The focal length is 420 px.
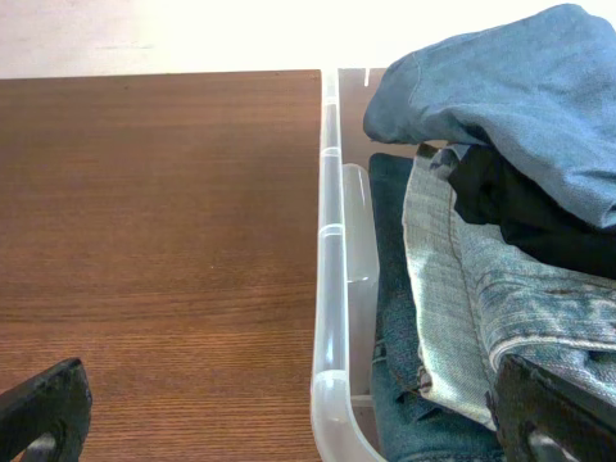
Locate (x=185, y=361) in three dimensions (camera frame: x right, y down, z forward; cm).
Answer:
(-7.7, 8.2, 25.8)

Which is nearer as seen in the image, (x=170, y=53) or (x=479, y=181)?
(x=479, y=181)

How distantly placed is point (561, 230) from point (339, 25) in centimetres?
49.0

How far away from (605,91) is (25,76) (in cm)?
66.8

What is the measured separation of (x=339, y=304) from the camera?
0.455 feet

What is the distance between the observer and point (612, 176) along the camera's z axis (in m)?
0.139

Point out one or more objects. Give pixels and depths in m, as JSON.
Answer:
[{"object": "blue garment", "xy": [538, 90], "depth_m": 0.195}]

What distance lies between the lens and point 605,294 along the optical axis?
5.57 inches

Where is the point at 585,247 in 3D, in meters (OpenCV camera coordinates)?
(0.096, 0.006, 0.145)

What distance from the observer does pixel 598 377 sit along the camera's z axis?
4.99 inches

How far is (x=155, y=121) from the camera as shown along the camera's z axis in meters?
0.478

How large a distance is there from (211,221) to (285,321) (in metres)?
0.121

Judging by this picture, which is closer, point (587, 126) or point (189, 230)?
point (587, 126)

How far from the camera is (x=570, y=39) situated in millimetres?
207

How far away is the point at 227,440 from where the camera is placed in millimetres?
224

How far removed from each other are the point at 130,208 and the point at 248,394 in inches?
8.21

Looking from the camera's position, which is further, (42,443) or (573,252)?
(573,252)

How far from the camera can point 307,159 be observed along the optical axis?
423 millimetres
